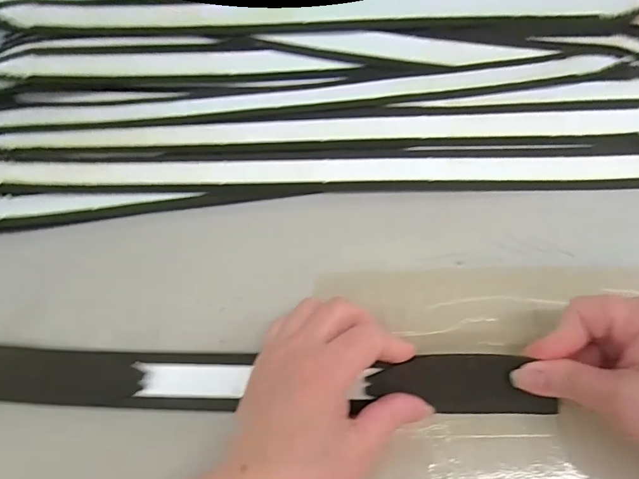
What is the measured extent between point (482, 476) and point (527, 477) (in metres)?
0.025

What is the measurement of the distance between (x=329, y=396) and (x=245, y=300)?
0.111 metres

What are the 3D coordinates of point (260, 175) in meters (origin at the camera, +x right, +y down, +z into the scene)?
(-0.045, -0.049, 0.343)

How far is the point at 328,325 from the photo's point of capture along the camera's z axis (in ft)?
0.815

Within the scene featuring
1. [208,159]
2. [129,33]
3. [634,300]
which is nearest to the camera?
[634,300]

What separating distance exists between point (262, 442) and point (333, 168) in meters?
0.205

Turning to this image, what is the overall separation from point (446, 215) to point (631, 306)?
0.439ft

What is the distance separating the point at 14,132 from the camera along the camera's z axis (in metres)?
0.374

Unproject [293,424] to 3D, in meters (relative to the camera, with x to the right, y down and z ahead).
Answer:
(-0.012, 0.089, 0.213)

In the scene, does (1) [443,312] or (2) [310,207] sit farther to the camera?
(2) [310,207]

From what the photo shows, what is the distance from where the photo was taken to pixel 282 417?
217 mm

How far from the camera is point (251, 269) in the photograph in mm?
317

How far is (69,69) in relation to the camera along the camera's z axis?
0.386m

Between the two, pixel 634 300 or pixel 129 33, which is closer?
pixel 634 300

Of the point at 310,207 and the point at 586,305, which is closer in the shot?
the point at 586,305

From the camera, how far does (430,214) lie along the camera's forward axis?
32.5cm

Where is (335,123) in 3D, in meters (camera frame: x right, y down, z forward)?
(0.014, -0.095, 0.365)

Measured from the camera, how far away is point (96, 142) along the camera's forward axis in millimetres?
365

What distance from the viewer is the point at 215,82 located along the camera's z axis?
0.399 m

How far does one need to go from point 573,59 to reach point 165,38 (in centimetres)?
35.7

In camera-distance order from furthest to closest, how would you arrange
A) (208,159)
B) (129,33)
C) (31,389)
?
(129,33) > (208,159) > (31,389)

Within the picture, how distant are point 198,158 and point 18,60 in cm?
18.4

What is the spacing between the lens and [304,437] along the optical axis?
210 mm
